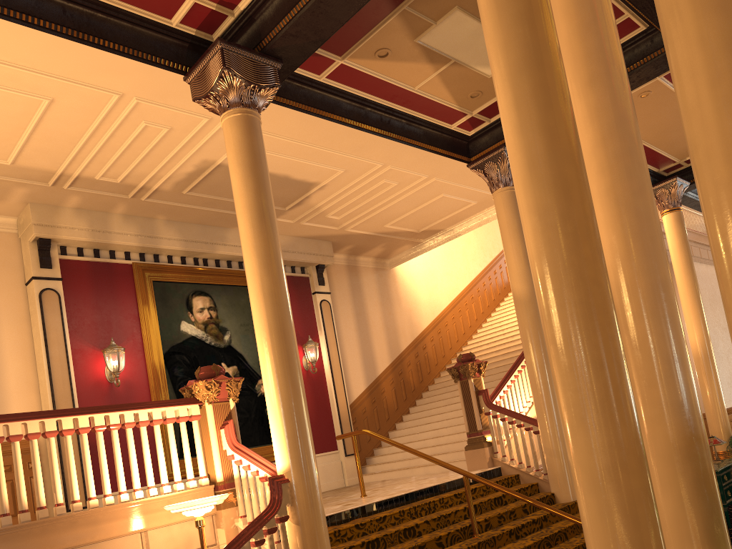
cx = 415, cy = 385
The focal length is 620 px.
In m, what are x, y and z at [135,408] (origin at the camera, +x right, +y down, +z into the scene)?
(-2.58, 0.22, 5.75)

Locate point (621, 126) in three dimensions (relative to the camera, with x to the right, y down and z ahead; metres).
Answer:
(1.16, -1.47, 3.55)

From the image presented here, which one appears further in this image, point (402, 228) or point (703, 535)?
point (402, 228)

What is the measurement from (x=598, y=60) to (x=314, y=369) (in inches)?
341

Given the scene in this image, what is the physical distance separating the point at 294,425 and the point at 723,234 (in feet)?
12.5

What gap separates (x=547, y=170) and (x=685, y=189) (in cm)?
993

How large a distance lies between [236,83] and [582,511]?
191 inches

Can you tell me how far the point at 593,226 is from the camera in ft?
9.61

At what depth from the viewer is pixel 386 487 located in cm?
942

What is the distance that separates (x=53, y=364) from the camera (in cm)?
854

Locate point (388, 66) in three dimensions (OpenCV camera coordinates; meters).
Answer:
(-0.34, -3.48, 6.77)

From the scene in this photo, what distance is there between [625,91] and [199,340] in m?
8.27

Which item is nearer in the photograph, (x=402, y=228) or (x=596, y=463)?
(x=596, y=463)

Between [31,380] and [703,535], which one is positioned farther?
[31,380]

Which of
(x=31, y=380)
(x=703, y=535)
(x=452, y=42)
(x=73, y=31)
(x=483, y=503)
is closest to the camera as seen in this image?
(x=703, y=535)

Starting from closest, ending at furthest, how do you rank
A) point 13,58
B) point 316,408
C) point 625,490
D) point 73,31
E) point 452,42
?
point 625,490
point 73,31
point 13,58
point 452,42
point 316,408

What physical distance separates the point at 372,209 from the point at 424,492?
5.49 meters

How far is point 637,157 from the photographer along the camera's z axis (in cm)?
355

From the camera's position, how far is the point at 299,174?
30.0 feet

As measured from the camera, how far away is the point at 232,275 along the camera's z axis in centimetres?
1092

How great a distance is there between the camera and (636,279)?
11.4 ft

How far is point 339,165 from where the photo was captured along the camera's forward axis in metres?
9.13

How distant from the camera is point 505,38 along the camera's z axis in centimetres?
301
